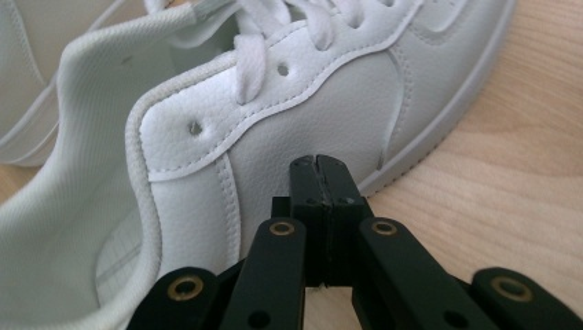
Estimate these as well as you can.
<question>Who is nearer to the camera, the spot at (332, 234) or the spot at (510, 261)?</question>
<answer>the spot at (332, 234)</answer>
<question>How far off is the spot at (510, 261) from the spot at (215, 128)? Give it in m.</question>
<answer>roughly 0.140 m</answer>
<question>How far is the spot at (567, 74) from me, looking through this camera? Give it in m.</question>
<answer>roughly 0.144 m</answer>
<question>What is the distance between the camera and the spot at (488, 233)? Give it in m.</question>
<answer>roughly 0.138 m</answer>
<question>What distance is the spot at (480, 151) from the camera at? Give it in m.</question>
<answer>roughly 0.147 m</answer>
<question>Report the depth value at the spot at (161, 101). Give it in m.</question>
<answer>roughly 0.084 m</answer>
<question>Distance from camera to the spot at (215, 128): does it exceed 0.2 m?</question>
<answer>no</answer>
